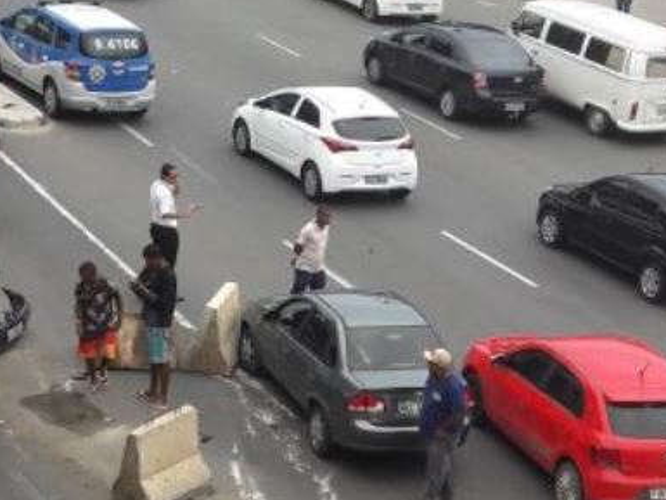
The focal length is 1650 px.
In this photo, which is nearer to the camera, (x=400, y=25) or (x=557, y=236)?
(x=557, y=236)

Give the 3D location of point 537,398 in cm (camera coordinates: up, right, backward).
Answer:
(-144, 197, -1595)

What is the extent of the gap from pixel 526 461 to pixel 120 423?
407 centimetres

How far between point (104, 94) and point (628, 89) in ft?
29.7

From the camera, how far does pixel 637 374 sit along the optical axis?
1549 cm

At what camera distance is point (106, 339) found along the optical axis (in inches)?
672

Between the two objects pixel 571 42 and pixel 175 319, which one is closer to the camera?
pixel 175 319

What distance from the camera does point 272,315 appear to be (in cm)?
1755

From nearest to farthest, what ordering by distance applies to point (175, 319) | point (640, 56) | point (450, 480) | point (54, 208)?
point (450, 480), point (175, 319), point (54, 208), point (640, 56)

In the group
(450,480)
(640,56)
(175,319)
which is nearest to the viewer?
(450,480)

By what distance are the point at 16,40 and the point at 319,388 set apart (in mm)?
14127

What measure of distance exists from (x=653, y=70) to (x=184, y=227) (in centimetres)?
1017

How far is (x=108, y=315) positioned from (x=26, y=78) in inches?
476

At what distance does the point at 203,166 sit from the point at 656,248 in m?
7.47

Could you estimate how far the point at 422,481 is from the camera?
15.9 meters

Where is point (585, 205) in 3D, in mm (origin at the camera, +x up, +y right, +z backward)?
(617, 3465, -22653)

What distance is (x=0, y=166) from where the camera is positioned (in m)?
24.6

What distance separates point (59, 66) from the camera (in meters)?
27.0

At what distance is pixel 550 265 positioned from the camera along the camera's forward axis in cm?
2259

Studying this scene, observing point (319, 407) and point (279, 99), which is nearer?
point (319, 407)

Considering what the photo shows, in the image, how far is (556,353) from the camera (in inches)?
627

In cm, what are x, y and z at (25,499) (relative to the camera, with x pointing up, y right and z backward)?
(-220, -272, -1462)

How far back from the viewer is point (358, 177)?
948 inches
